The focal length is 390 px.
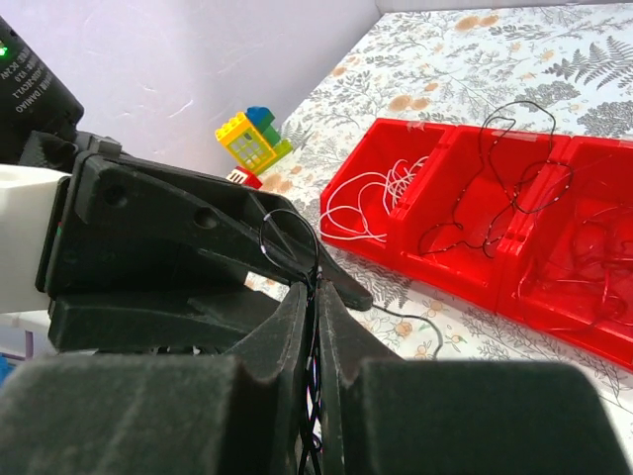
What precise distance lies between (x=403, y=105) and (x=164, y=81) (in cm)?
43.1

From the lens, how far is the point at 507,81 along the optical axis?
55.8 centimetres

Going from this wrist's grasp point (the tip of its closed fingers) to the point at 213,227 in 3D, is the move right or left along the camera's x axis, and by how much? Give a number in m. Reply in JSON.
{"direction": "left", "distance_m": 0.040}

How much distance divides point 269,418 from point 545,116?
1.849ft

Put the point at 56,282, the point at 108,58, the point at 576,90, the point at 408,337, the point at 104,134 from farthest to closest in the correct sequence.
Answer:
the point at 104,134 → the point at 108,58 → the point at 576,90 → the point at 408,337 → the point at 56,282

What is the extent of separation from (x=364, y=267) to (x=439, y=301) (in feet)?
0.362

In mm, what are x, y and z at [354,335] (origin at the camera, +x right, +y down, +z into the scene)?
(9, 22, 91)

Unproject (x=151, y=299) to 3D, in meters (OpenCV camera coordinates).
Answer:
(-0.070, 0.024, 0.165)

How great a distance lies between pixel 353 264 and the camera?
1.689 ft

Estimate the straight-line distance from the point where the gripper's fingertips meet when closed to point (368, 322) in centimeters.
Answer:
32.2

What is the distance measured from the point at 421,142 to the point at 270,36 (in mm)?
462

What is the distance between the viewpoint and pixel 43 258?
146mm

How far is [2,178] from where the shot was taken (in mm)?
138

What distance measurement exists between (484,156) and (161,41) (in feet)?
1.894

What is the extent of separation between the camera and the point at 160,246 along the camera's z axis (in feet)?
0.552

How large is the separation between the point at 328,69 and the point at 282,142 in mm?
260

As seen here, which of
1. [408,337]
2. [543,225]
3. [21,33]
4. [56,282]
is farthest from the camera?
[21,33]

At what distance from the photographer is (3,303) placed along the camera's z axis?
150 mm

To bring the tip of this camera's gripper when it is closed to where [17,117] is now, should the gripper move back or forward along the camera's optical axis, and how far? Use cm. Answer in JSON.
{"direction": "forward", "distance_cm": 2.5}

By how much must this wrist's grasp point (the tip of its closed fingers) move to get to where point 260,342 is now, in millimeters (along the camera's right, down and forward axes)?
(-11, 3, -62)

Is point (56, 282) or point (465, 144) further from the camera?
point (465, 144)

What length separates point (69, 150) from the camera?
19.3 centimetres

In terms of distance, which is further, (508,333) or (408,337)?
(408,337)

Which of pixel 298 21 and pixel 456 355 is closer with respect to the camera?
pixel 456 355

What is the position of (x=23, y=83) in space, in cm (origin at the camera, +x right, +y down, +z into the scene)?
(-13.3, -7.1, 17.3)

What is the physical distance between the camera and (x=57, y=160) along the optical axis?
0.613ft

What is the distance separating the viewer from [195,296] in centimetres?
17.6
